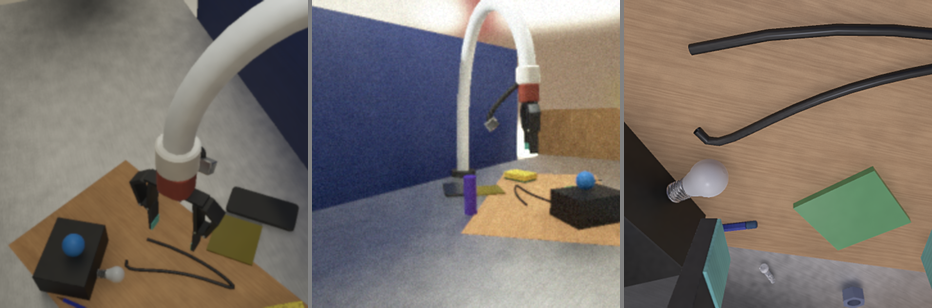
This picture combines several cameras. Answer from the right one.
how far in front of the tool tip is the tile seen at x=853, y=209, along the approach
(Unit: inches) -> ~4.8in
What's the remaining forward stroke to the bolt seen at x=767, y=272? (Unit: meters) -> ~0.125m
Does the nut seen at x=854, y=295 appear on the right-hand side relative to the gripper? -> yes
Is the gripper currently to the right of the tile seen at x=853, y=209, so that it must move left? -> no
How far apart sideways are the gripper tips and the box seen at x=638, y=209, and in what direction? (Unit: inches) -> left: 4.8in
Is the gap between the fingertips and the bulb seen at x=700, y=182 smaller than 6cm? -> no
